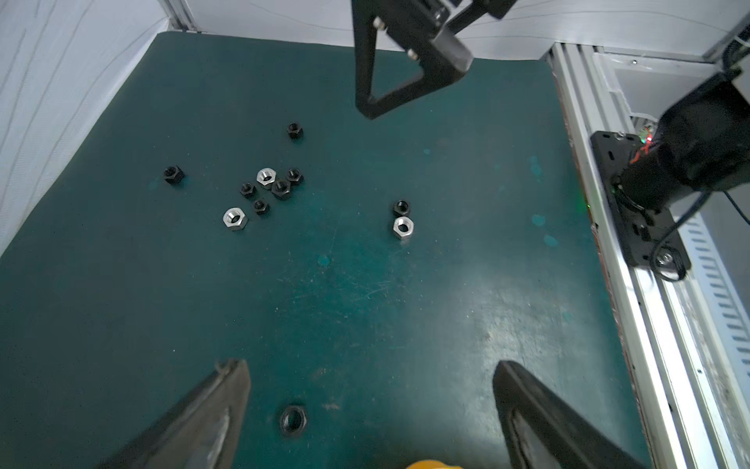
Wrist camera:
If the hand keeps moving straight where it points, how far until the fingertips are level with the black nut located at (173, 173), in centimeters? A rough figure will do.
28

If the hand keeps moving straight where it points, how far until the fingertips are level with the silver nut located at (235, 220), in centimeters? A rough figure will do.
23

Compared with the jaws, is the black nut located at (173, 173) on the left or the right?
left

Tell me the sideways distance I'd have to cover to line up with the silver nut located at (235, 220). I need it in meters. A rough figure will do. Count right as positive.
-0.17

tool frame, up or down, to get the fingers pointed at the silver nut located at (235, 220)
down

